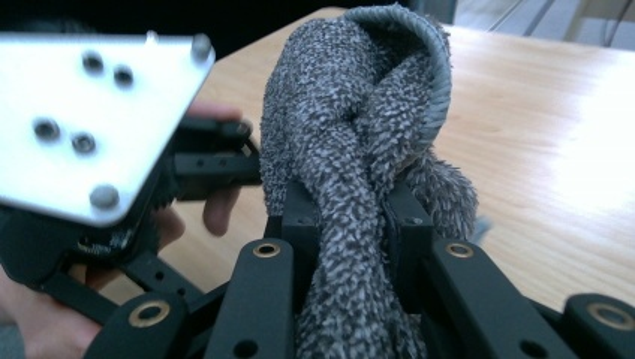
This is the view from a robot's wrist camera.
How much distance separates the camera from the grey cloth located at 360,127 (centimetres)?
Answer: About 9.0 centimetres
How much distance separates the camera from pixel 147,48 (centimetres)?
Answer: About 8.9 centimetres
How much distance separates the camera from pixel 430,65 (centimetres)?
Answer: About 9.1 centimetres
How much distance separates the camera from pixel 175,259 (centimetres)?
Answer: About 25.6 centimetres
